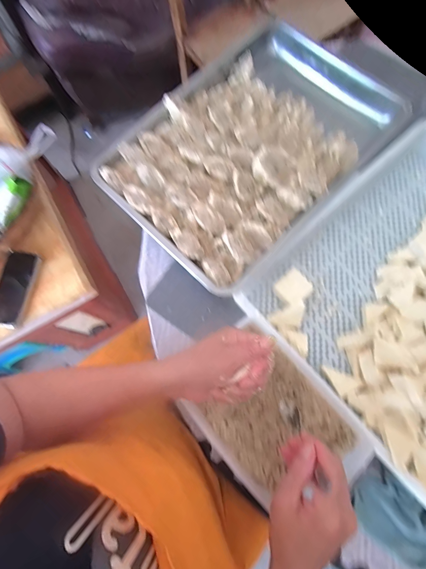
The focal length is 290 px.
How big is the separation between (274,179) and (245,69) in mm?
259

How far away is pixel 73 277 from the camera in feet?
2.080

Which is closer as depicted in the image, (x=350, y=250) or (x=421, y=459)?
(x=421, y=459)

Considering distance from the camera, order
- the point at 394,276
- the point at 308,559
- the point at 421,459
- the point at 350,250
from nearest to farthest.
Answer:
the point at 308,559, the point at 421,459, the point at 394,276, the point at 350,250

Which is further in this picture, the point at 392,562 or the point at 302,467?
the point at 392,562

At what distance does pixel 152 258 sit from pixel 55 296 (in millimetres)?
279

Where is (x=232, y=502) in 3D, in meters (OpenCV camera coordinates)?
(0.028, 0.313, 0.410)

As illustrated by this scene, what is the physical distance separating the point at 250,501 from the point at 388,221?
0.496 metres

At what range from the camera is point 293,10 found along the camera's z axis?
1.134 m

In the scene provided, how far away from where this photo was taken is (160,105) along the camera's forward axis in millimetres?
516

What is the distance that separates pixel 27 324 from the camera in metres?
0.615

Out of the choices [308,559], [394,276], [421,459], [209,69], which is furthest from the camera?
[209,69]

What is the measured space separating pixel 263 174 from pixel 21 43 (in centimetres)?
125.7

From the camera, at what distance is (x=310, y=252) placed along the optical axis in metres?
0.484

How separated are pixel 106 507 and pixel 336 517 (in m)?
0.197

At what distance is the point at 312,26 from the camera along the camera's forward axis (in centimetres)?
111.5

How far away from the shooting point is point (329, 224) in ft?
1.612

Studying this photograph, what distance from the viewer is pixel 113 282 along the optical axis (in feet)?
3.798

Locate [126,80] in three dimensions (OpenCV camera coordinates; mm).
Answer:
(-367, -865, 1212)

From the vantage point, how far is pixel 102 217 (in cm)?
126.2

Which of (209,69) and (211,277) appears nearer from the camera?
(211,277)

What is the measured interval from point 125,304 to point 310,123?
0.917m

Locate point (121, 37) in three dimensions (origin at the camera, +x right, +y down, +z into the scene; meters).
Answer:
(-0.343, -0.927, 1.075)
